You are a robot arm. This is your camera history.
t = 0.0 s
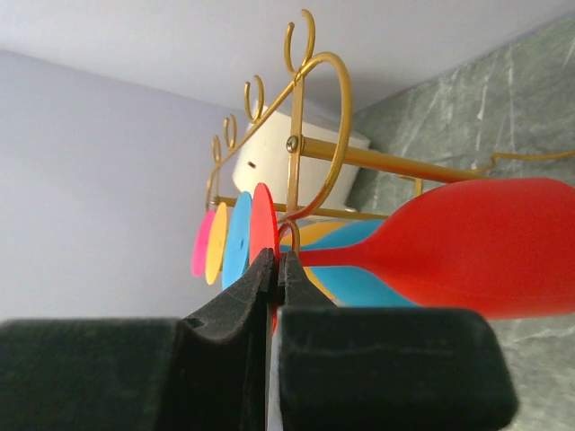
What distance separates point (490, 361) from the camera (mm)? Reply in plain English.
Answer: Maybe 31 millimetres.
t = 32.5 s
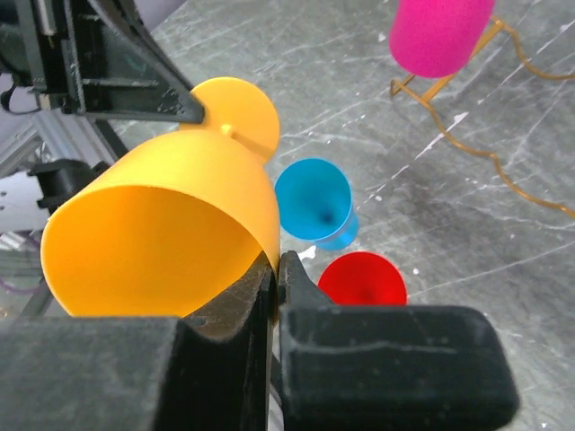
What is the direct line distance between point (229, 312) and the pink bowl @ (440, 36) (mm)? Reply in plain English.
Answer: roughly 306 millimetres
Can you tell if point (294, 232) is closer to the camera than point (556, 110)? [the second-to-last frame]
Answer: Yep
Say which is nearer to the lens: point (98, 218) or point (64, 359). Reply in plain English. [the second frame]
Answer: Should be point (64, 359).
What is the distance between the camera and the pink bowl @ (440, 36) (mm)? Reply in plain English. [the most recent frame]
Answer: Estimated at 294 millimetres.
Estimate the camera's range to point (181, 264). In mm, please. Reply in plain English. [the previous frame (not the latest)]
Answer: 860 millimetres.
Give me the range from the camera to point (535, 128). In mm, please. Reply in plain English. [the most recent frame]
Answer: It's roughly 477 millimetres from the lens.
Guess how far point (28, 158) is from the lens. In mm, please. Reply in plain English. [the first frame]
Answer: 747 millimetres.
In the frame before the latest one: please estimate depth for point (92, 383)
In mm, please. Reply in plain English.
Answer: 30 millimetres.
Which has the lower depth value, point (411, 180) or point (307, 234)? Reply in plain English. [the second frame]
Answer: Point (307, 234), by the look of it.
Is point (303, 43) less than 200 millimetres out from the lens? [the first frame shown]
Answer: Nope
